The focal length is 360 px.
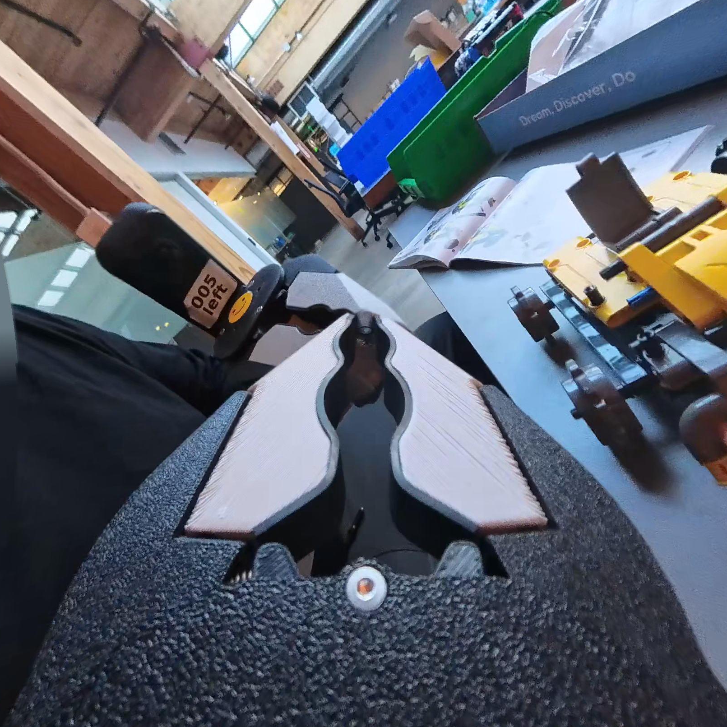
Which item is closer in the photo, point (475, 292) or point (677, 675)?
point (677, 675)

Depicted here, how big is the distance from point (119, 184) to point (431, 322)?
2.561ft

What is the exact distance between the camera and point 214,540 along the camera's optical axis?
0.06 metres

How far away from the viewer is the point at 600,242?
0.585 feet

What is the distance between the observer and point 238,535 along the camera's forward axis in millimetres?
64

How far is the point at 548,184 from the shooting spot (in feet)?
1.10

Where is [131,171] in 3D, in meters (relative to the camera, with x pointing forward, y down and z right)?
(0.853, -0.452, -0.545)

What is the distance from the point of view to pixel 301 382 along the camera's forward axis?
0.10 m

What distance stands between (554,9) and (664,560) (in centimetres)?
67.5

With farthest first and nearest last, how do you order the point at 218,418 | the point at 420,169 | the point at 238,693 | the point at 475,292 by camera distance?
1. the point at 420,169
2. the point at 475,292
3. the point at 218,418
4. the point at 238,693

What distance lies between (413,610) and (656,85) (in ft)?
1.38

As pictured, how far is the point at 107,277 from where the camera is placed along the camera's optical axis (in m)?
3.67

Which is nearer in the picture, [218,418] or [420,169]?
[218,418]

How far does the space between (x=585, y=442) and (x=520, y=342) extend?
9.0cm

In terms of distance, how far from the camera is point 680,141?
0.819ft

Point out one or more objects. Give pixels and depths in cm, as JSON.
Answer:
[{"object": "small black peg", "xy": [364, 330], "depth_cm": 13.8}, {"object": "cardboard box", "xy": [639, 64], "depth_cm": 28.3}, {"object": "open booklet", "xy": [499, 228], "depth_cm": 34.7}]

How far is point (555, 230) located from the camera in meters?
0.29

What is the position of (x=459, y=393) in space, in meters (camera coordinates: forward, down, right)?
(0.095, 0.008, 0.025)
